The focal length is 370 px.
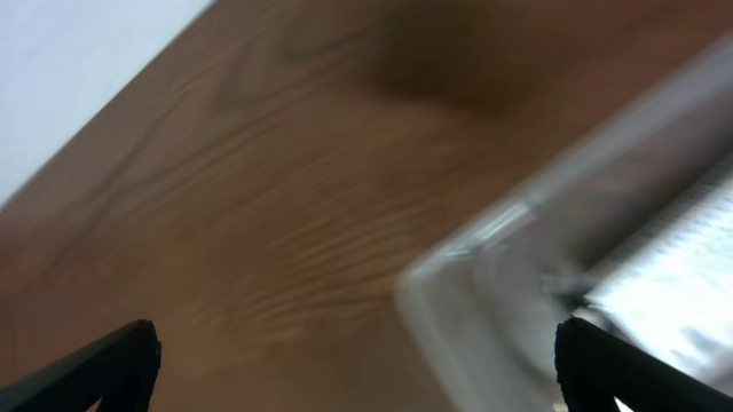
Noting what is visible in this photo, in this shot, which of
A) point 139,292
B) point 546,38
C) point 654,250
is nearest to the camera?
point 654,250

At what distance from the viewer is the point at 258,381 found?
37.3cm

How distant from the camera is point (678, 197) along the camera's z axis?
237 millimetres

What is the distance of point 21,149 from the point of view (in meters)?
0.465

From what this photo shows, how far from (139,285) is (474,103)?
0.424 m

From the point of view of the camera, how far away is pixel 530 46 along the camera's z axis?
27.0 centimetres

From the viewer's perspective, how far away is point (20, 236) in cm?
53.8

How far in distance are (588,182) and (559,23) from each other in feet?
0.378

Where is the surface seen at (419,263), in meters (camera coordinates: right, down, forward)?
(0.041, 0.047, 0.306)

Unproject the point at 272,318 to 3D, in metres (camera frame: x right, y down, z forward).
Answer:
(-0.095, 0.110, 0.364)

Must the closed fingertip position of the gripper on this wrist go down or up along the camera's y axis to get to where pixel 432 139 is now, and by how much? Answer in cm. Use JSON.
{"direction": "up", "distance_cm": 8.8}

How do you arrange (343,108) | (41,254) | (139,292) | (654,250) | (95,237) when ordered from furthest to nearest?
(41,254)
(95,237)
(139,292)
(343,108)
(654,250)

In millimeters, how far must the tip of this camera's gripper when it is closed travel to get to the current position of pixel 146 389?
52

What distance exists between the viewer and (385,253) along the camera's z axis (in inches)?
12.48

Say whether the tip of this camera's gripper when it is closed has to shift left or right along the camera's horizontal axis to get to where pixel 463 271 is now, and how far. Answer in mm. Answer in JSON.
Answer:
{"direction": "right", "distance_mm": 75}

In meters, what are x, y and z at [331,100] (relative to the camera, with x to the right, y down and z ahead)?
(-0.034, -0.096, 0.334)

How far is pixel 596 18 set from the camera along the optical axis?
0.254m

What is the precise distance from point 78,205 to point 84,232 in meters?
0.037

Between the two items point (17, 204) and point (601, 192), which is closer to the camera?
point (601, 192)

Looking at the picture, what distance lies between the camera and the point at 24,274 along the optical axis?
53.5cm

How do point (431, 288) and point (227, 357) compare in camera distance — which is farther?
point (227, 357)

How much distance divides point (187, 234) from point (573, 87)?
390 millimetres

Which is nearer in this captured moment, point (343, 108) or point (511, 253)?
point (511, 253)

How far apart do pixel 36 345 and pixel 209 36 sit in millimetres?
507

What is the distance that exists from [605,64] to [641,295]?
0.506ft

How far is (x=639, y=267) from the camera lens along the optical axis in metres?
0.211

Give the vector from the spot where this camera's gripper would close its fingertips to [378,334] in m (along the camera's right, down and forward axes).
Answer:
(0.009, 0.077, 0.226)
